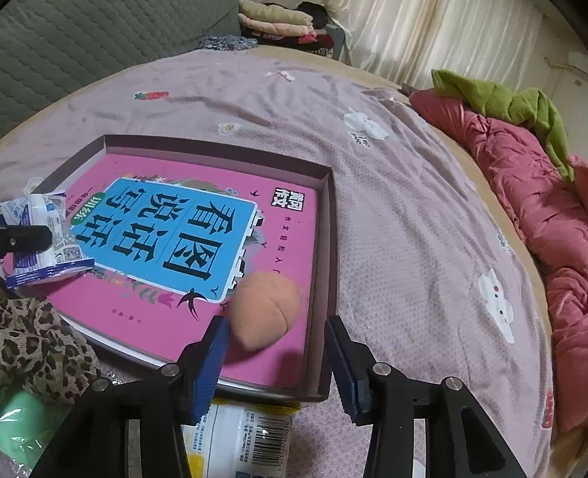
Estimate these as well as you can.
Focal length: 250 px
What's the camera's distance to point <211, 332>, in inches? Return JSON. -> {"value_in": 3.8}
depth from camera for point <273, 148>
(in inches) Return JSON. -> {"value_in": 11.9}
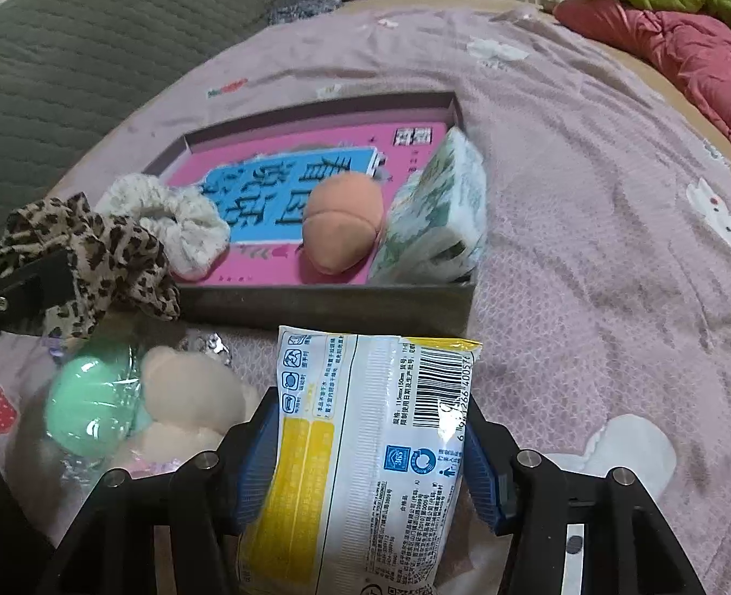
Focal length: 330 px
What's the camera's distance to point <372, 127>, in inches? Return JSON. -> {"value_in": 10.8}
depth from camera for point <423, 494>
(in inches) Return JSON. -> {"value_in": 3.3}
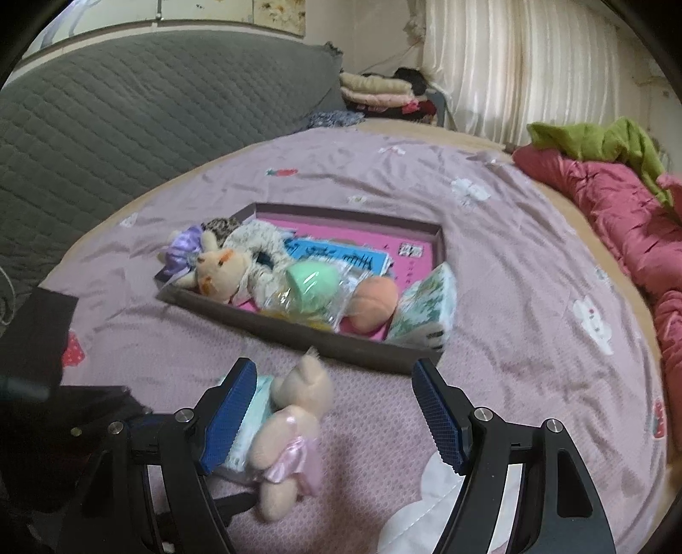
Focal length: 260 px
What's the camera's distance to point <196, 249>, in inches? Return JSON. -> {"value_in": 9.5}
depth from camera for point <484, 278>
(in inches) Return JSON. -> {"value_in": 11.2}
